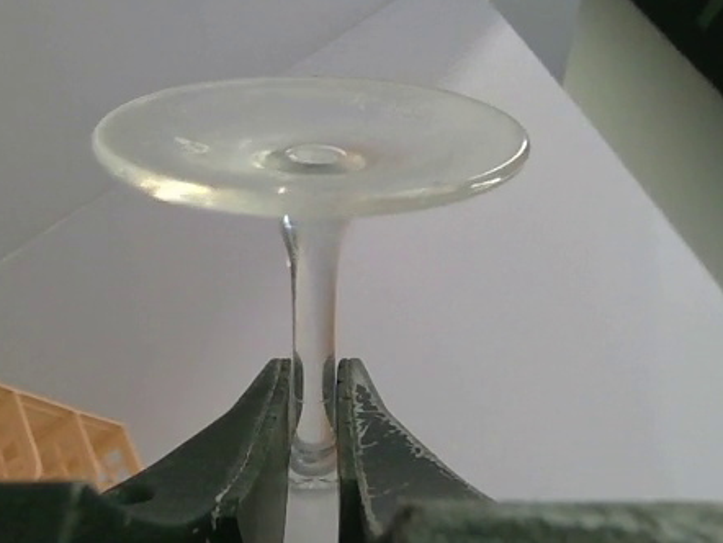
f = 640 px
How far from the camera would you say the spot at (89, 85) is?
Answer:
Approximately 26.1 inches
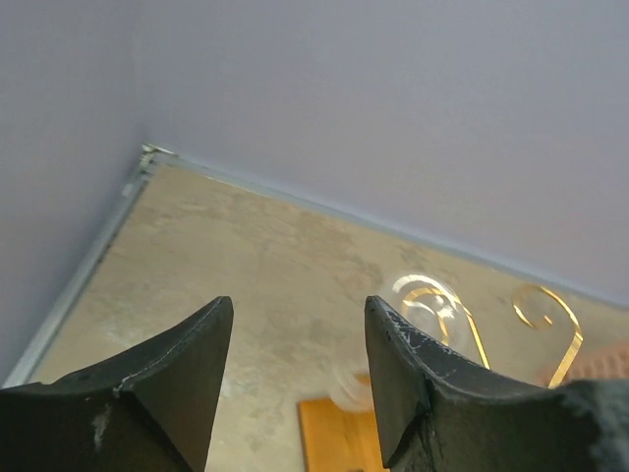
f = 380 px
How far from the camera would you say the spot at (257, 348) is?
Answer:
Approximately 21.9 inches
